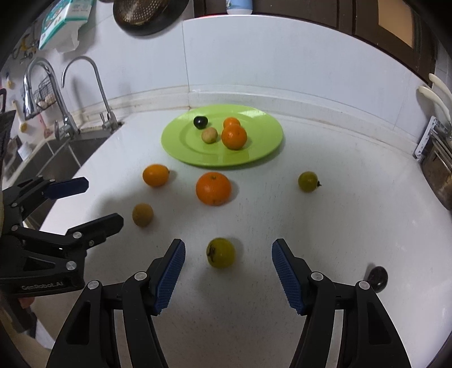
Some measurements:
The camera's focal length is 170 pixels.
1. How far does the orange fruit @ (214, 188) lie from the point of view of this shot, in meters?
Seen from the camera, the orange fruit @ (214, 188) lies at a depth of 0.190m.
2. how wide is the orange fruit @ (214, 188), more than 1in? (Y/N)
Y
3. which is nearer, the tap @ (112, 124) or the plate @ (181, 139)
Of the tap @ (112, 124) and the plate @ (181, 139), nearest the camera position is the plate.
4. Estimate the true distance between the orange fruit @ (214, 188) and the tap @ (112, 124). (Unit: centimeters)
Measured point to point, the orange fruit @ (214, 188) and the tap @ (112, 124) are 41.7cm apart.
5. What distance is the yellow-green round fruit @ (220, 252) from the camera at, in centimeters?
The yellow-green round fruit @ (220, 252) has a depth from the camera of 14.7cm.
